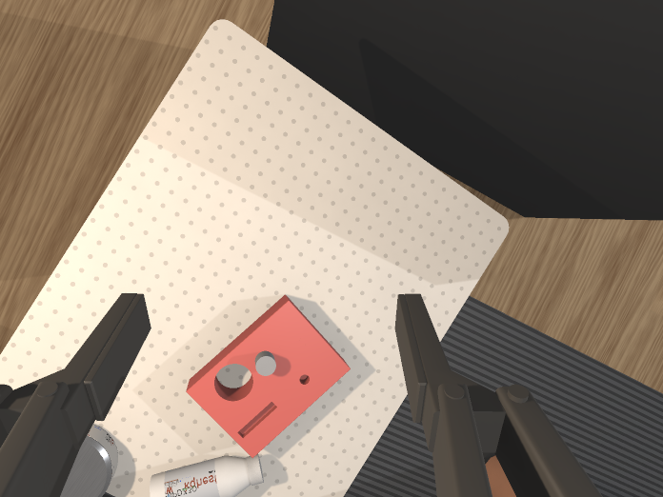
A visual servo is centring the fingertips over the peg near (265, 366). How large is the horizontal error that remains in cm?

About 12.3 centimetres.

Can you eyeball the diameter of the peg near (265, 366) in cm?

About 2.1 centimetres.

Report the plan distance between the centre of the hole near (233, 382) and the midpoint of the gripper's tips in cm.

About 14.5 centimetres.

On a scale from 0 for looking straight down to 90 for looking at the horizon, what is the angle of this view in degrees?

About 12°.

